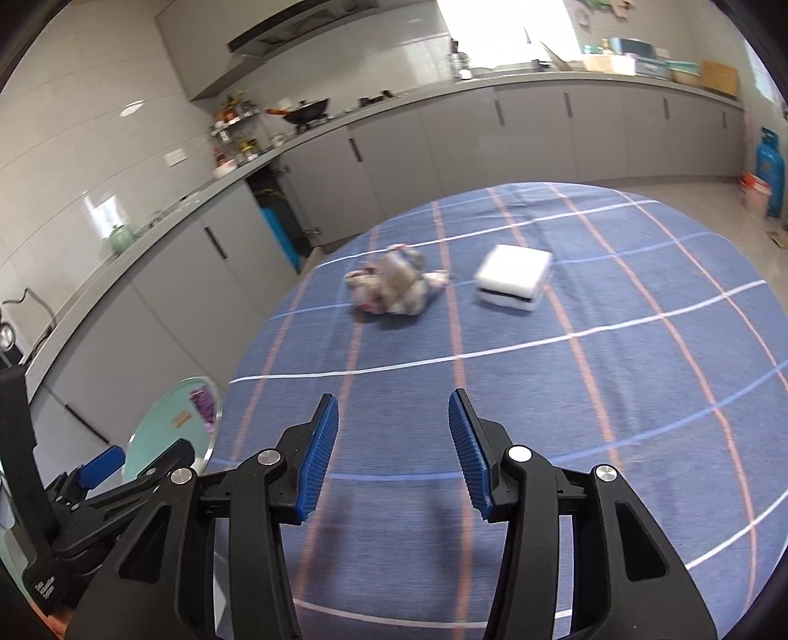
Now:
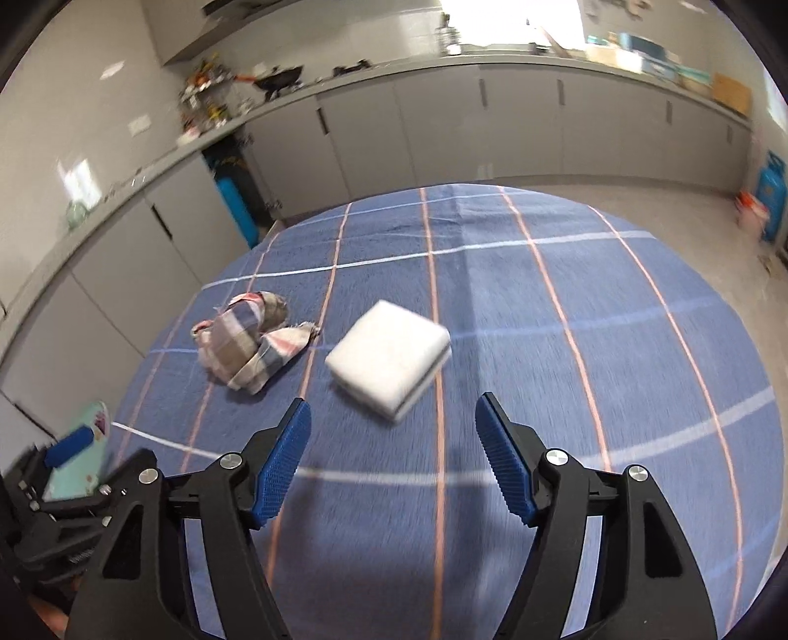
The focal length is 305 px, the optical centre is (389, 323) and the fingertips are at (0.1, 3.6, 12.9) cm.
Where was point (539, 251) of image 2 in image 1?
[587, 218]
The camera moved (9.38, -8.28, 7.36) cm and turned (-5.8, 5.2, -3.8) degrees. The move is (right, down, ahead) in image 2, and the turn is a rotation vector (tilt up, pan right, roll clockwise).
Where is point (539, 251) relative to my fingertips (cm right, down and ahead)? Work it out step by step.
Match in image 1: (587, 218)
Lens distortion: too large to triangulate
Depth ≈ 23.1 cm
Right of the camera ≈ 12.7 cm
Down from the camera ≈ -6.1 cm
Offset = (right, down, depth) - fingertips = (12.7, -6.1, 23.1) - (0.1, 3.6, 12.9) = (12.6, -9.7, 10.2) cm
Would closing now pinch that exact spot? no
